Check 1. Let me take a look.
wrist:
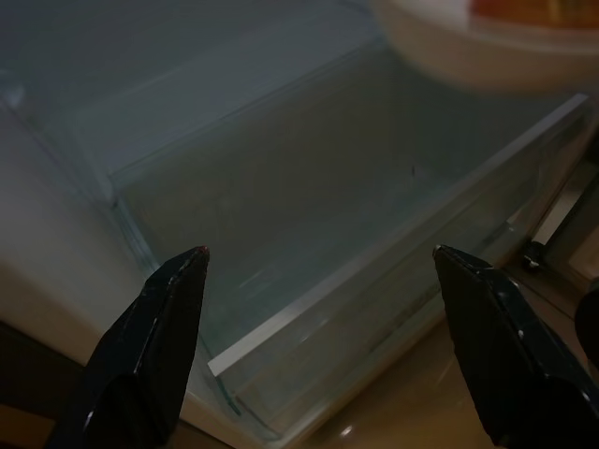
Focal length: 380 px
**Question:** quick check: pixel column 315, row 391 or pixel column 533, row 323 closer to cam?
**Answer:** pixel column 533, row 323

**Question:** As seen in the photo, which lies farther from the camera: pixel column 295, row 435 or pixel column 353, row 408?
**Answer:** pixel column 353, row 408

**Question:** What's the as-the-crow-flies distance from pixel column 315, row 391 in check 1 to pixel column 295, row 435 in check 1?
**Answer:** 8 cm

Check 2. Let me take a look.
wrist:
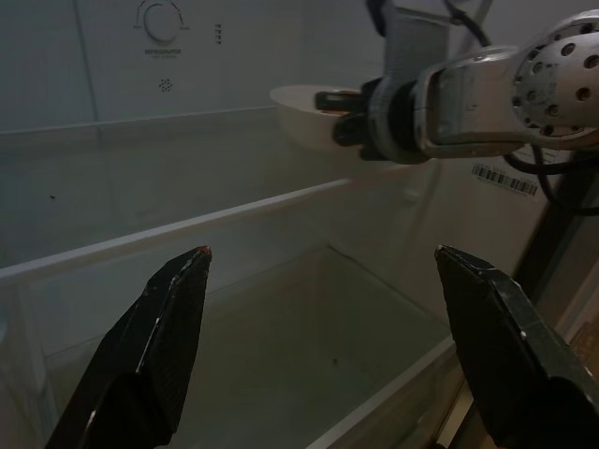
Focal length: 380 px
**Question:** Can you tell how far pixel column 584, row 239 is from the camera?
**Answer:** 38 cm

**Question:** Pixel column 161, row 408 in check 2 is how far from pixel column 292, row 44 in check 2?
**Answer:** 56 cm

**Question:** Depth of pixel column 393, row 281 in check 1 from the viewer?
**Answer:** 35 cm

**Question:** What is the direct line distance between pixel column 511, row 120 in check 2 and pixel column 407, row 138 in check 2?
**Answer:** 7 cm

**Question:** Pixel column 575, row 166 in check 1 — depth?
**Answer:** 49 cm

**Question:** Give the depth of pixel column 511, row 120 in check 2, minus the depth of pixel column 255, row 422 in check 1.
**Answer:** -17 cm

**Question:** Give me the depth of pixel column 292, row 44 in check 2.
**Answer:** 54 cm

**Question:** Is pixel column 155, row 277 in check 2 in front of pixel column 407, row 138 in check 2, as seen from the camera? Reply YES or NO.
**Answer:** YES

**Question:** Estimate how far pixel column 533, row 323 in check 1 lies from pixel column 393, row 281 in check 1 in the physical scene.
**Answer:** 28 cm

